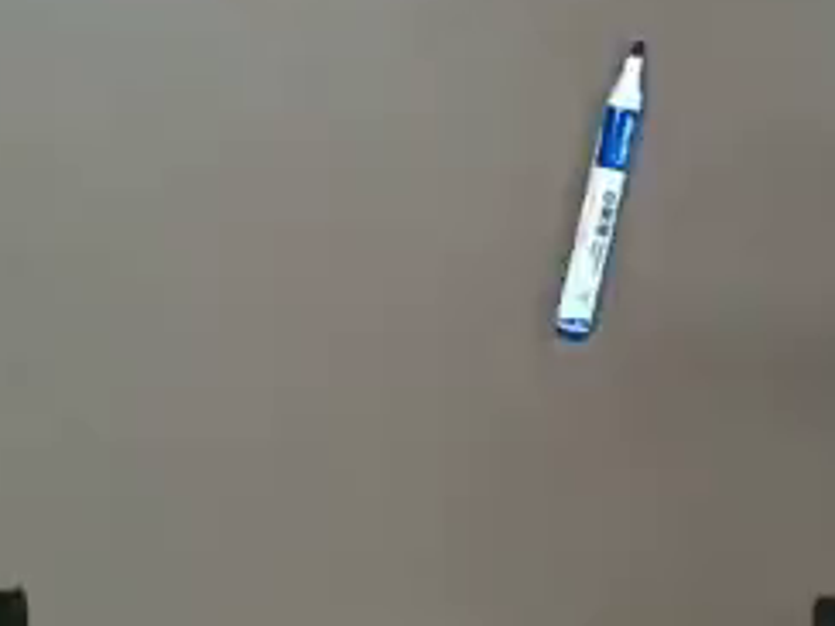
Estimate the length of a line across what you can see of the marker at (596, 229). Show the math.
Physical span ~ 13.9 cm
Opposite edges: (570, 341), (640, 41)
Span in the image = sqrt((640 - 570)**2 + (341 - 41)**2) = 308 px
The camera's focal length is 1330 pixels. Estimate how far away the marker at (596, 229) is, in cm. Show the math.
Distance from the camera = focal length * physical span / span in the image = 1330 * 13.9 / 308 = 60.0 cm
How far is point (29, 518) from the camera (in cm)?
63.6
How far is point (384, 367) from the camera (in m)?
0.620
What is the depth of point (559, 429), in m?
0.620
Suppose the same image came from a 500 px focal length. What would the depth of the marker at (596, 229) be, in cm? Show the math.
Distance from the camera = focal length * physical span / span in the image = 500 * 13.9 / 308 = 22.6 cm
